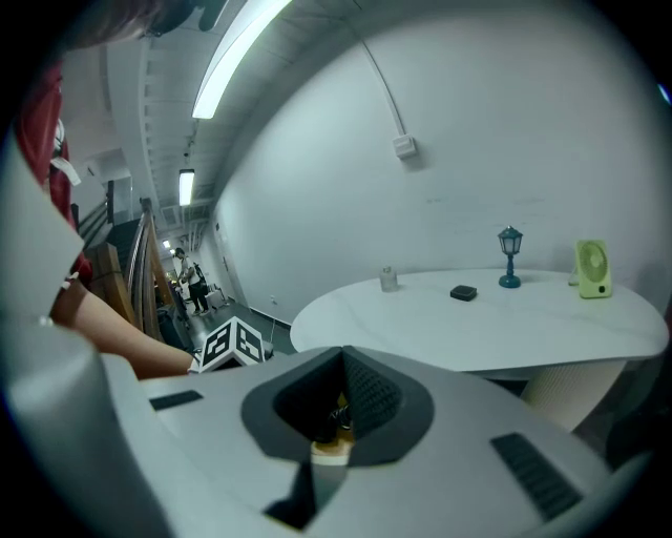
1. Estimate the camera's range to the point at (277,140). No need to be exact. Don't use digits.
one thousand ninety-seven millimetres
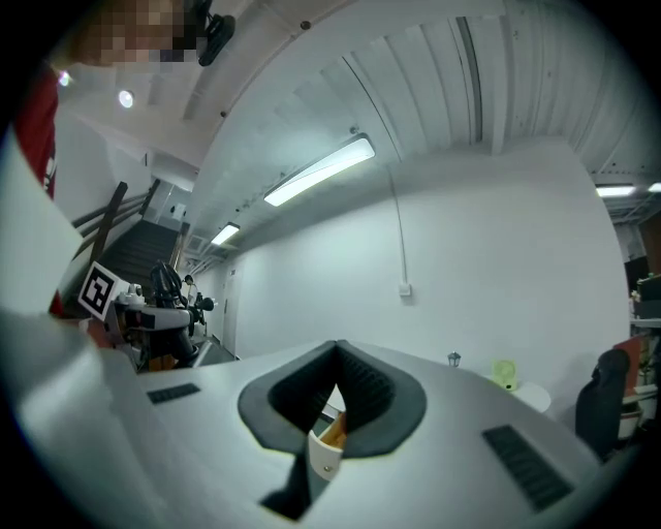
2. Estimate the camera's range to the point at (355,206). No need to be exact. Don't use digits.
one thousand six hundred fifty millimetres
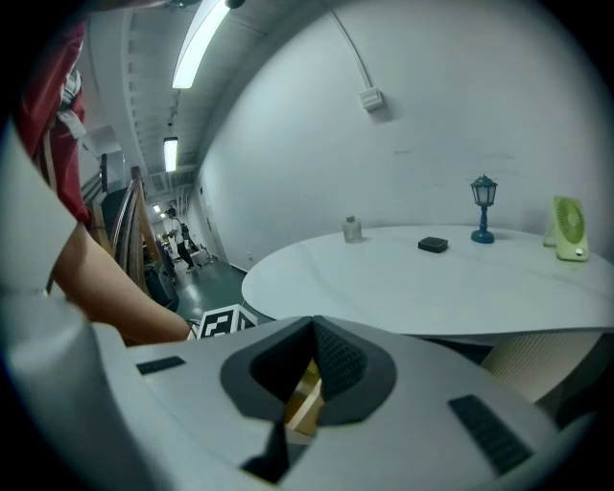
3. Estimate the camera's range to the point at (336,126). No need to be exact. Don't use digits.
six hundred twenty-six millimetres
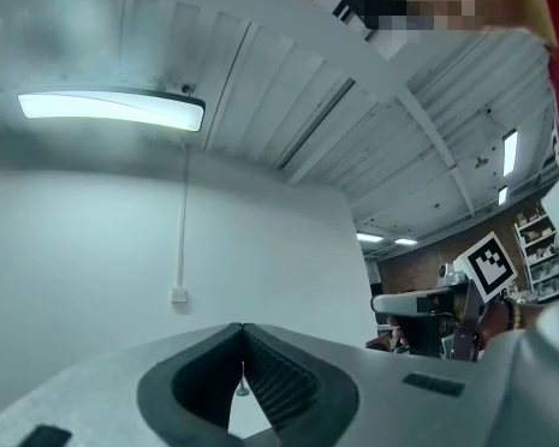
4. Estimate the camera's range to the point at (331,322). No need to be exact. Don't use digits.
one thousand five hundred thirty-six millimetres
